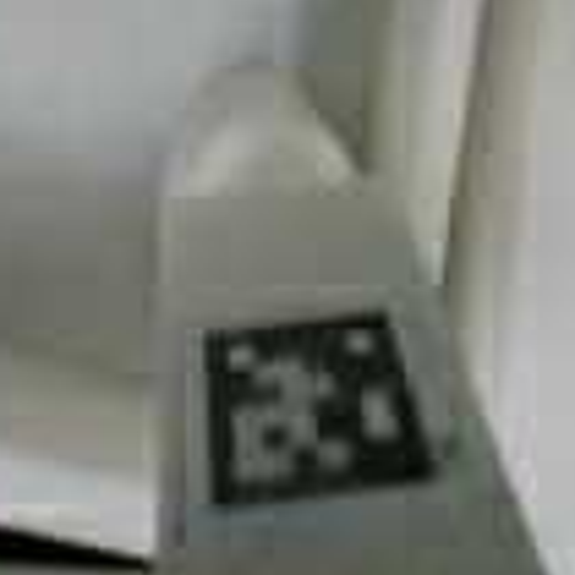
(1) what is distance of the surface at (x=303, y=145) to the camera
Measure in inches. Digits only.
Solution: 5.0
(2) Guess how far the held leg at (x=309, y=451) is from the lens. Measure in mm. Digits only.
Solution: 75
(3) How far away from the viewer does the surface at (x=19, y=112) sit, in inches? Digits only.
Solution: 5.6
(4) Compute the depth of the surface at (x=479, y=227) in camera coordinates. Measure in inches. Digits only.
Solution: 5.6
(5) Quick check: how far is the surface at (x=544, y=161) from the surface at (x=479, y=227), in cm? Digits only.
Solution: 1.3
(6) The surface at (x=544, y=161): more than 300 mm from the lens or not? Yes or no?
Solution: No
